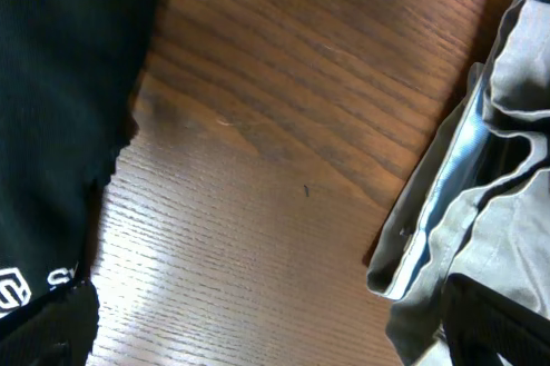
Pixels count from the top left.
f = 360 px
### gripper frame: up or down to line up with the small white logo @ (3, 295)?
You'd move down.

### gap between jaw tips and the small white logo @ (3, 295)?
About 14.0 centimetres straight-line.

